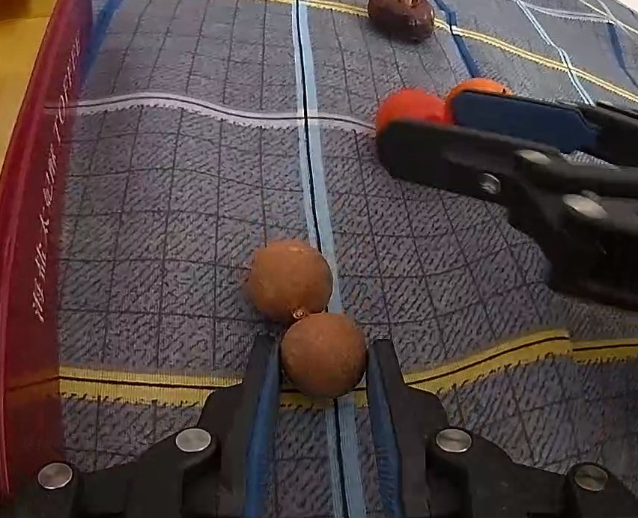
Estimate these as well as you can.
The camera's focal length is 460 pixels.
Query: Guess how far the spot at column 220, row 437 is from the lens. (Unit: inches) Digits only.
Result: 3.2
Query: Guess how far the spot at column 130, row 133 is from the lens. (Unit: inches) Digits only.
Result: 6.3
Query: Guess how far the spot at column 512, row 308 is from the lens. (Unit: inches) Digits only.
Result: 5.6
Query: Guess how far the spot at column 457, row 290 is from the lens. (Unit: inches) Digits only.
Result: 6.1
